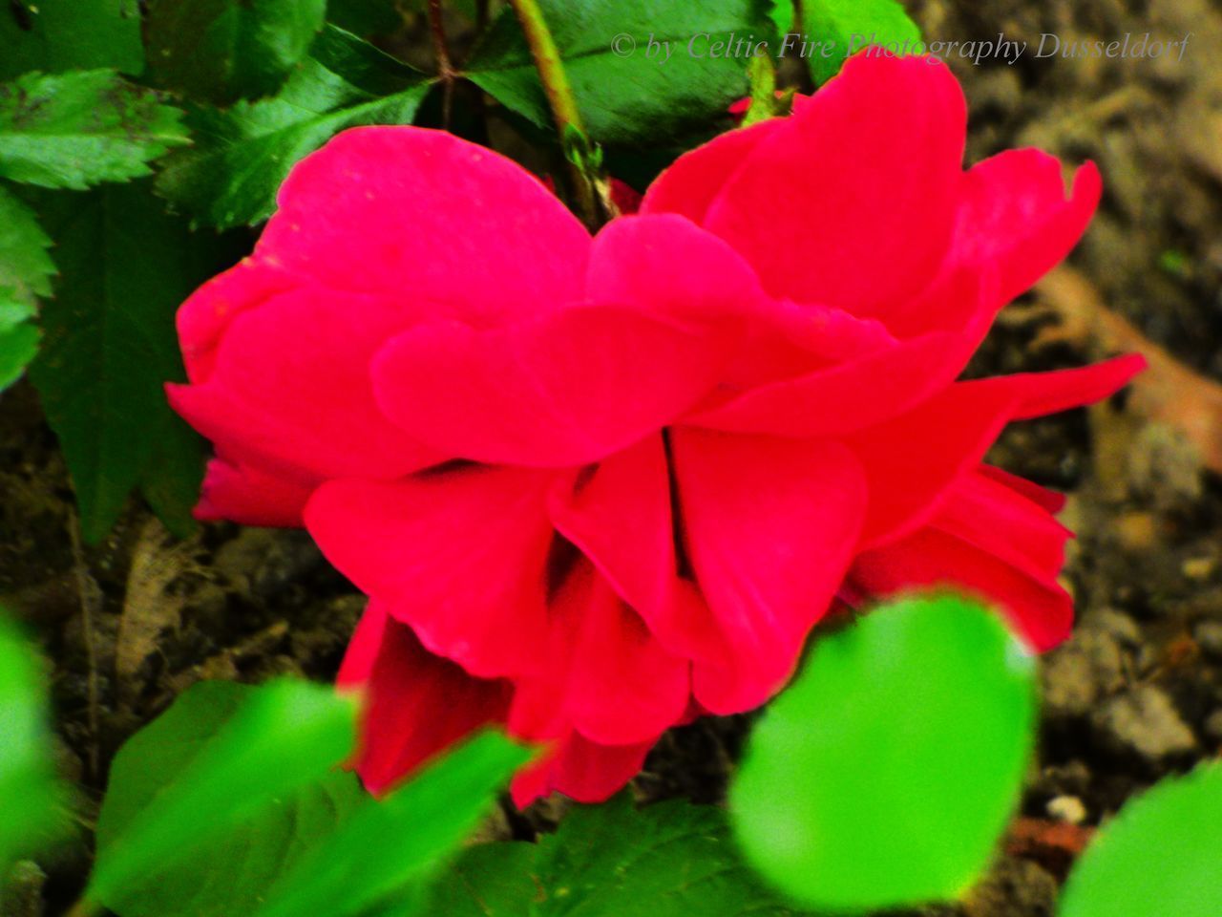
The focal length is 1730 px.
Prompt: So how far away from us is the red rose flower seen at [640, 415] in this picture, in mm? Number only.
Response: 142

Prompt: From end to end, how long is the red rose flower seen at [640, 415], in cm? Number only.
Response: 7.9

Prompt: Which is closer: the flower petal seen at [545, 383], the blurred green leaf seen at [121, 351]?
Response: flower petal

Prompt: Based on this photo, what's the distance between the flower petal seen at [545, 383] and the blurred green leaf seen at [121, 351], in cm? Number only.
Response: 7.6

